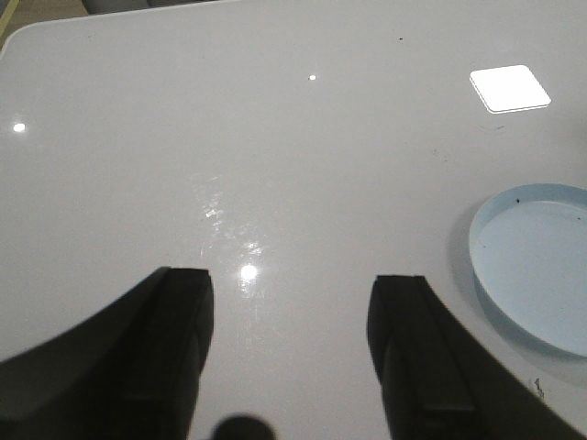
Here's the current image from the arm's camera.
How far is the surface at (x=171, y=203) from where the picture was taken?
Close to 50.9 centimetres.
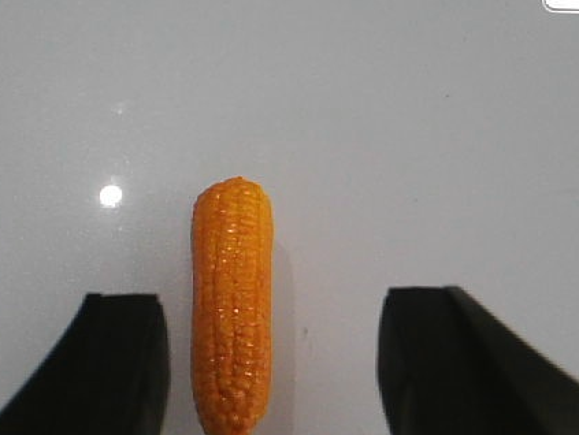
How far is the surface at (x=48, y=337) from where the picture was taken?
Close to 36.2 centimetres.
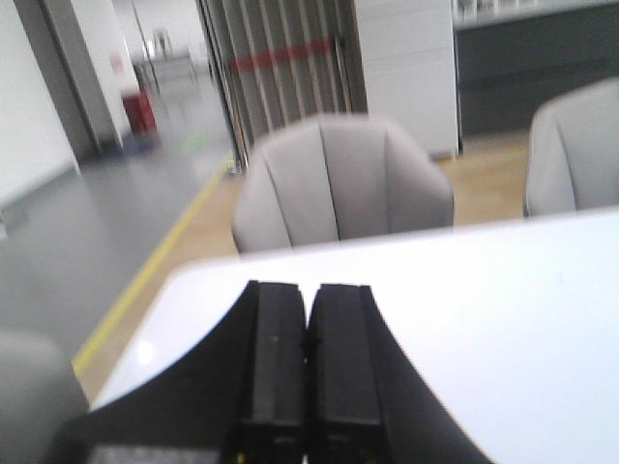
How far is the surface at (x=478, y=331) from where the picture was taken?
Close to 60.5 centimetres.
